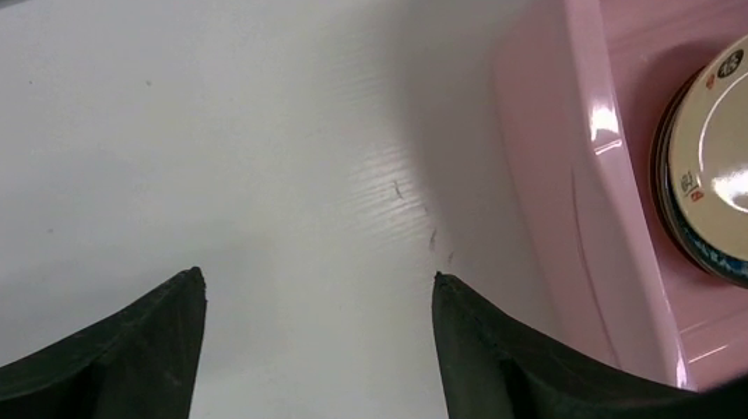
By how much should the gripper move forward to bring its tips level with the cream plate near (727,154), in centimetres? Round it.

16 centimetres in the pointing direction.

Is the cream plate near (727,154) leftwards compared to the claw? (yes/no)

no

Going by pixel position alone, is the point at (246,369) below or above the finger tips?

The point at (246,369) appears below the finger tips in the picture.

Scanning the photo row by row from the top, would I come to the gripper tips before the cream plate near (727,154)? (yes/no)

No.

